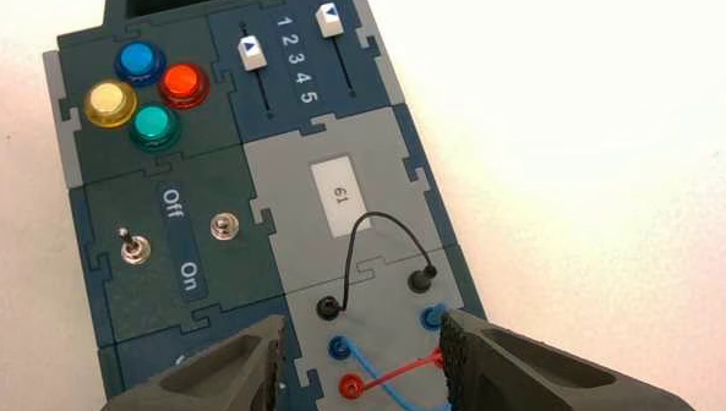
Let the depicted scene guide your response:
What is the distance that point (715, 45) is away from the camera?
1.602ft

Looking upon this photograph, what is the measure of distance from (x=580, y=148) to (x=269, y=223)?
275mm

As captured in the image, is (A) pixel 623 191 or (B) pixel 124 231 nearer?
(B) pixel 124 231

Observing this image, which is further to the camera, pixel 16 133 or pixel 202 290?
pixel 16 133

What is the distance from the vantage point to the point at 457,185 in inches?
16.73

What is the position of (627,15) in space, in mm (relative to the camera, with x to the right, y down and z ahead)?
(236, -170, 491)

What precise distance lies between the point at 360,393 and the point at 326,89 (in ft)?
0.633

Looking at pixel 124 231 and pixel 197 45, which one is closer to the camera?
pixel 124 231

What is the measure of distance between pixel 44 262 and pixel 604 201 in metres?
0.440

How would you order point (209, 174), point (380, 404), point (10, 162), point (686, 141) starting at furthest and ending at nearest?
point (686, 141), point (10, 162), point (209, 174), point (380, 404)

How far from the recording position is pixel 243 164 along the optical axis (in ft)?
1.070

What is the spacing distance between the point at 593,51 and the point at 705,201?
157mm

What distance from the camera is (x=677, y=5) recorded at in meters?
0.500

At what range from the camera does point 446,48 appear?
465 mm

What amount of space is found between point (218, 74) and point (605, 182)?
0.314m

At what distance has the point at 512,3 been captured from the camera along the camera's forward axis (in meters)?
0.486

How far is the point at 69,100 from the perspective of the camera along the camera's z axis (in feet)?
1.081

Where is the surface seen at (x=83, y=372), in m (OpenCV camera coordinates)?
(-0.200, 0.120, 0.353)

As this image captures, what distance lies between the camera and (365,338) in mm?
298

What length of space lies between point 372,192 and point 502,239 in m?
0.139

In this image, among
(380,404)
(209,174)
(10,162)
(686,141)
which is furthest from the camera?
(686,141)

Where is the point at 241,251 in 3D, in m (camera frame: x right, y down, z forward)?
(-0.073, 0.028, 0.308)

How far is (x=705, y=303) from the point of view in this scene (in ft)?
1.346
